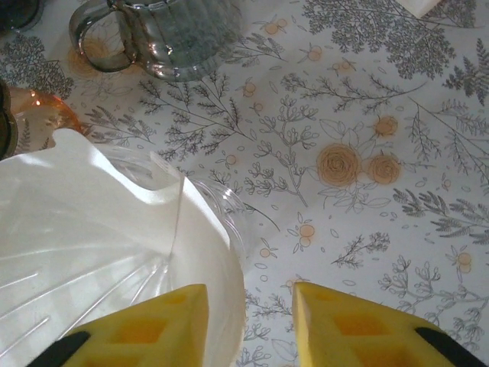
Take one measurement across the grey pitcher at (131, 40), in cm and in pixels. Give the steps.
Real size ≈ 13.8 cm
Edge pixels: (72, 40), (235, 40)
Size in the image = 235 − 72 = 163 px
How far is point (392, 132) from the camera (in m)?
0.27
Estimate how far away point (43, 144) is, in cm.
28.6
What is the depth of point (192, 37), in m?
0.23
